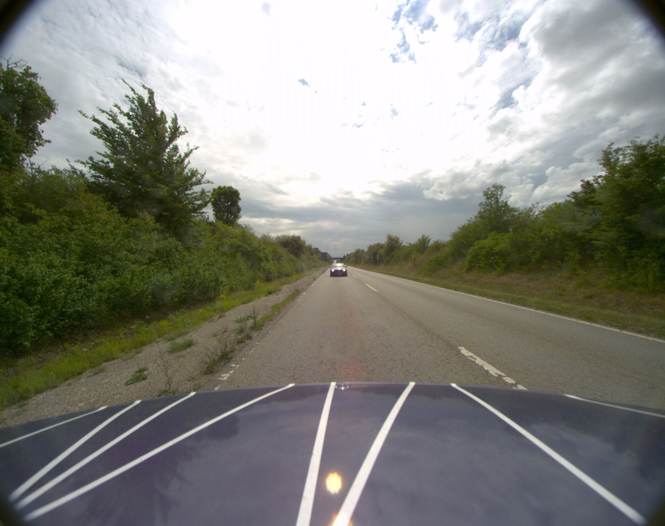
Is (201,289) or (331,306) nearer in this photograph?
(331,306)

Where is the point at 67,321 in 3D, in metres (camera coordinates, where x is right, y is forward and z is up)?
(-5.42, 4.74, -1.13)

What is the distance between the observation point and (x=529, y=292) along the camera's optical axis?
10873 mm

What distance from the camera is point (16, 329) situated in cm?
382

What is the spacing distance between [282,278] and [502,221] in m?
19.6

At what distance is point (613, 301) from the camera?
7.89 meters

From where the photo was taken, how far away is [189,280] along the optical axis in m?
8.86

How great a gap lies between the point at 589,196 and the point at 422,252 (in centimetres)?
2377

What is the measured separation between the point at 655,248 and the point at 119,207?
2209 centimetres

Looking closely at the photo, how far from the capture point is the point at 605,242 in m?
9.28

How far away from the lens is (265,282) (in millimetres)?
18067

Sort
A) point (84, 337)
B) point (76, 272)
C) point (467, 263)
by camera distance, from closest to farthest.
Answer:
1. point (84, 337)
2. point (76, 272)
3. point (467, 263)

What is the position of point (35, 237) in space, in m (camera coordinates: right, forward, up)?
(-7.30, 5.71, 0.67)

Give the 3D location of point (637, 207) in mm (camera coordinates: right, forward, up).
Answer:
(11165, 8589, 2125)

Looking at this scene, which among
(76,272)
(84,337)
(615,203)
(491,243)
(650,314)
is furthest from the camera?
(491,243)

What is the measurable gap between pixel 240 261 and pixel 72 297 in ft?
31.7

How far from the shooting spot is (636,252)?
27.3ft

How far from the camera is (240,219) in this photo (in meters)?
25.1

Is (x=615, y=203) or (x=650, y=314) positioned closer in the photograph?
(x=650, y=314)

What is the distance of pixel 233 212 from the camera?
22141mm

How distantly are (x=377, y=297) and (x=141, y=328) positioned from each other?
27.2 ft

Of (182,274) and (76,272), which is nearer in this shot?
(76,272)

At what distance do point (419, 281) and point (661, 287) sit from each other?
1055 cm
